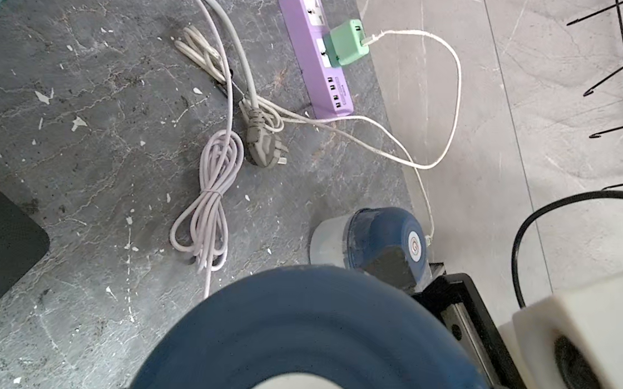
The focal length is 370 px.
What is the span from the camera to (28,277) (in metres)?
0.22

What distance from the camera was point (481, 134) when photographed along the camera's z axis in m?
0.64

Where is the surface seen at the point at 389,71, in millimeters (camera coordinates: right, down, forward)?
(145, -214, 701)

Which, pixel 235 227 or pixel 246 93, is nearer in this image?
pixel 235 227

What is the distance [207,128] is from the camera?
0.35m

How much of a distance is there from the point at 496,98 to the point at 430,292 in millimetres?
553

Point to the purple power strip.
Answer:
[313, 52]

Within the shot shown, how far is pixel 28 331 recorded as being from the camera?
0.22 meters

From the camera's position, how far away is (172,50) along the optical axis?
33.3 cm

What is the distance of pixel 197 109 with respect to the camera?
0.34 metres

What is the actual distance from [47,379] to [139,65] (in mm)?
220

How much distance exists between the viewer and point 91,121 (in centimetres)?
26.9

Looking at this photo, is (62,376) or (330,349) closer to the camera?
(330,349)

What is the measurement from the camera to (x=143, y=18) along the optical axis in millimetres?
317

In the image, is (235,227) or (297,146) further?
(297,146)

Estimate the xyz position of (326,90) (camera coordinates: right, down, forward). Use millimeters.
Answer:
(18, -120, 466)

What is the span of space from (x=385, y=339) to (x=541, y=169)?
2.123 ft

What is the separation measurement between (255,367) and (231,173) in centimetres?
27.4
